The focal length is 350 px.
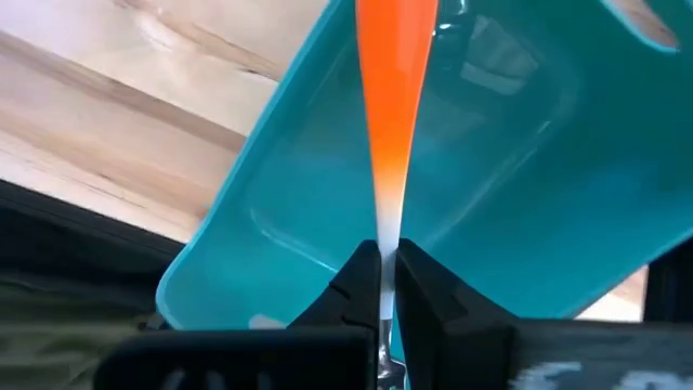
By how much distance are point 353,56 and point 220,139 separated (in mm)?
86

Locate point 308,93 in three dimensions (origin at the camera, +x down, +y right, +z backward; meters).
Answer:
(-0.050, -0.022, -0.175)

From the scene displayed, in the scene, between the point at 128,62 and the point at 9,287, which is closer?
the point at 128,62

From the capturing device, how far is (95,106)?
0.185 metres

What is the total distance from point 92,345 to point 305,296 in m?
0.326

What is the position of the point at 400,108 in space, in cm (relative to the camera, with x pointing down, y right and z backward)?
(-1.9, 1.0, -7.6)

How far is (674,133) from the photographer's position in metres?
0.151

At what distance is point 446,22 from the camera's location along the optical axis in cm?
15.6

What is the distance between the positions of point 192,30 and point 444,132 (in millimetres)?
133

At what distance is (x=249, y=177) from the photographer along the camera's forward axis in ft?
0.658

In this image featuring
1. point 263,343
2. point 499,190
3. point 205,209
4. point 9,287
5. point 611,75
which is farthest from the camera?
point 9,287

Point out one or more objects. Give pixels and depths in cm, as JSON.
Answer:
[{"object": "orange-handled fork", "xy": [392, 119], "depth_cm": 7.7}]

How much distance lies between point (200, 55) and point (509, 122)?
0.157 metres

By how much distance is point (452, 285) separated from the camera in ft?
0.241

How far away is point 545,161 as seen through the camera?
0.186 meters

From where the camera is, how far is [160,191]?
0.214 metres

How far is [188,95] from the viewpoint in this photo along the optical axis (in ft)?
0.593

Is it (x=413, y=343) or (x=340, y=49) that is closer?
(x=413, y=343)
